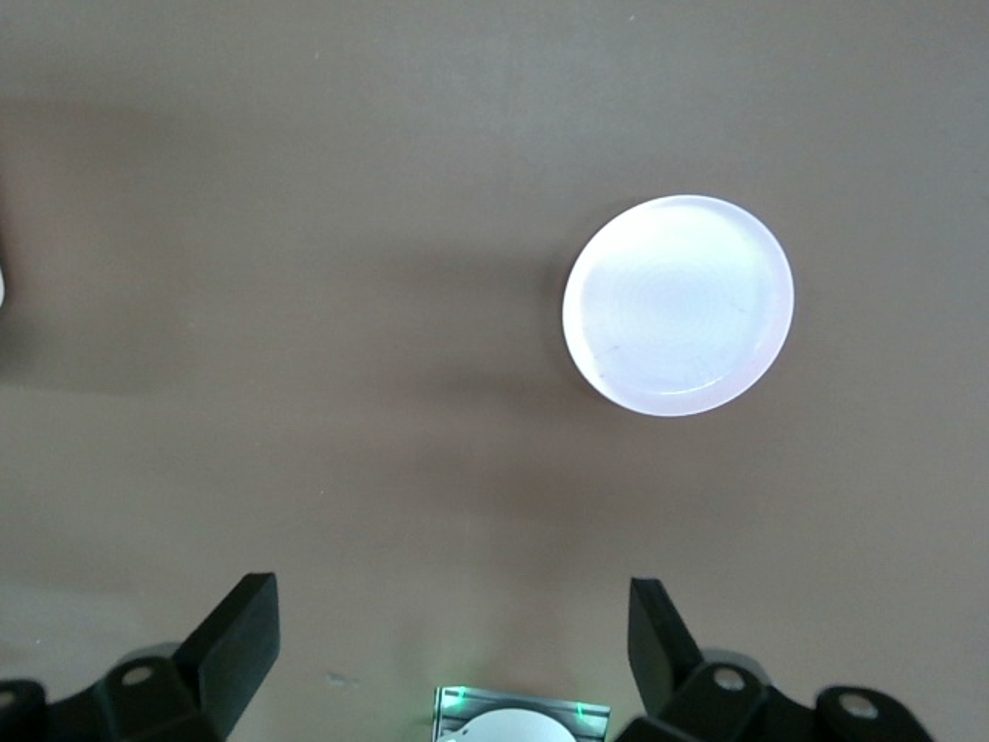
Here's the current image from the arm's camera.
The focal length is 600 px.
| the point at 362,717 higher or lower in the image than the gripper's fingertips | lower |
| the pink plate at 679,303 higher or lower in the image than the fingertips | higher |
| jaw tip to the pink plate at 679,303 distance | 39 cm |
